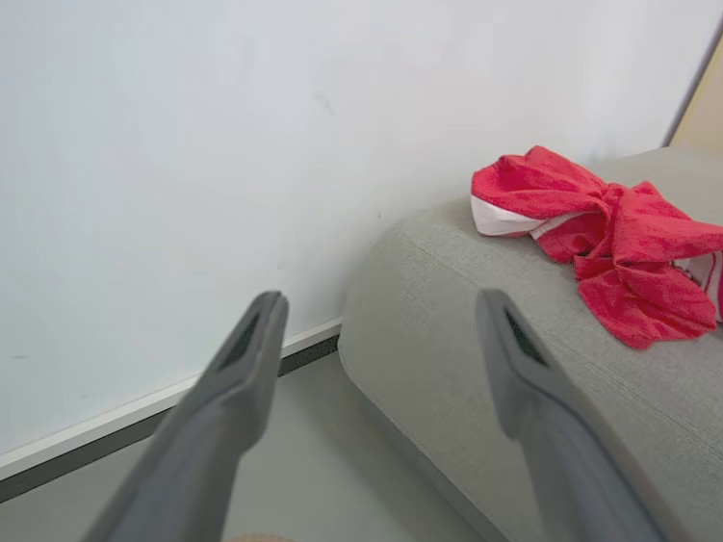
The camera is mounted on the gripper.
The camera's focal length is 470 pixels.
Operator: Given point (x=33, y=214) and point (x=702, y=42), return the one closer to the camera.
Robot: point (x=33, y=214)
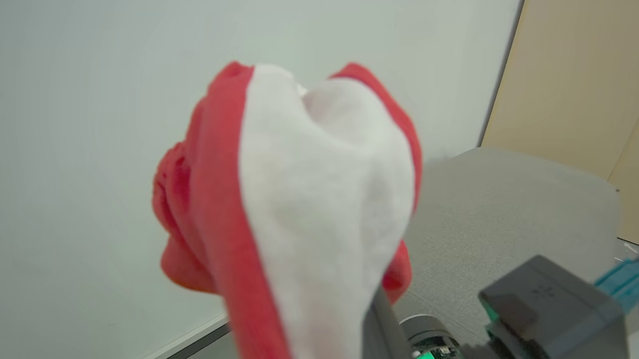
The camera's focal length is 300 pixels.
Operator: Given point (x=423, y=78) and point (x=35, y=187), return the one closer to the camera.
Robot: point (x=35, y=187)
